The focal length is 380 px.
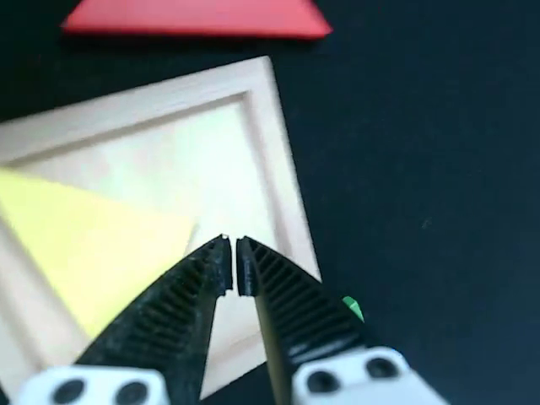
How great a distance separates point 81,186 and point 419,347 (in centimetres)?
21.2

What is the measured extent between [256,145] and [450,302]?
173 mm

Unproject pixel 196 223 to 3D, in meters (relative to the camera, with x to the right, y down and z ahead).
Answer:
(-0.028, 0.011, 0.156)

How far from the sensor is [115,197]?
0.462 ft

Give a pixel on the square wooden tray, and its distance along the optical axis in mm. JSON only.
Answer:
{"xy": [170, 89], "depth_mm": 139}

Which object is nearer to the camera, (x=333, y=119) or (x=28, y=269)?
(x=28, y=269)

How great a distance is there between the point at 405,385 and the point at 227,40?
0.132 metres

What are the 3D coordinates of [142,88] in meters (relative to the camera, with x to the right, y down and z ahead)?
(-0.043, -0.038, 0.135)

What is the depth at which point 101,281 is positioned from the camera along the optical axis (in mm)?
141

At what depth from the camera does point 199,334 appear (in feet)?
0.314

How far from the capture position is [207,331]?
0.104m

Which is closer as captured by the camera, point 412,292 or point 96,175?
point 96,175

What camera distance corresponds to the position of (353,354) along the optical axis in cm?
8.0

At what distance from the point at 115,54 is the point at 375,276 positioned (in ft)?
0.540

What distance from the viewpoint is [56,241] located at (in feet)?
0.437

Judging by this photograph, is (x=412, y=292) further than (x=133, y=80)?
Yes

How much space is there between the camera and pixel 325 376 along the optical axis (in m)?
0.076

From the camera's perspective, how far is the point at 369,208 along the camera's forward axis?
20.1 centimetres
